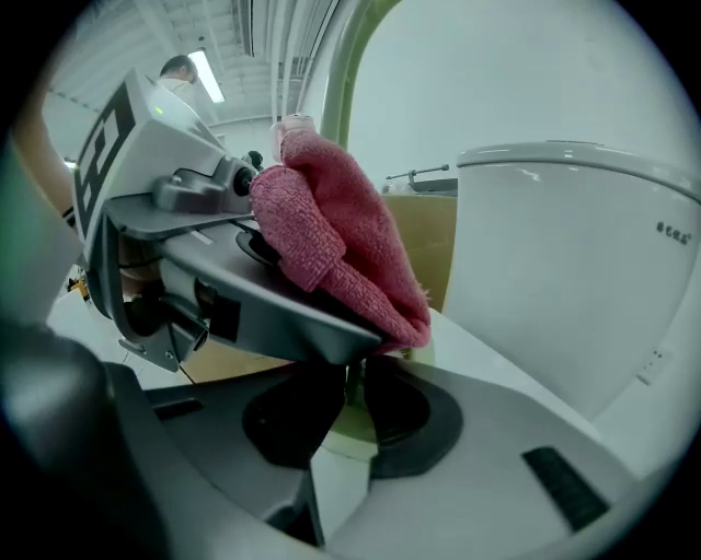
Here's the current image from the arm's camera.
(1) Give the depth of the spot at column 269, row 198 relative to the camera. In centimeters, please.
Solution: Around 7.1 centimeters
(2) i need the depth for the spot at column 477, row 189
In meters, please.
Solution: Around 0.202 meters
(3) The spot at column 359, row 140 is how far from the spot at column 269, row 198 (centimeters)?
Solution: Around 122.7 centimeters
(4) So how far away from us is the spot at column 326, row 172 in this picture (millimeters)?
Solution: Around 73 millimeters
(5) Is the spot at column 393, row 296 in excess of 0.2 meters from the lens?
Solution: No
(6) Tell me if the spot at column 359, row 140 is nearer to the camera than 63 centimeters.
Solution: No
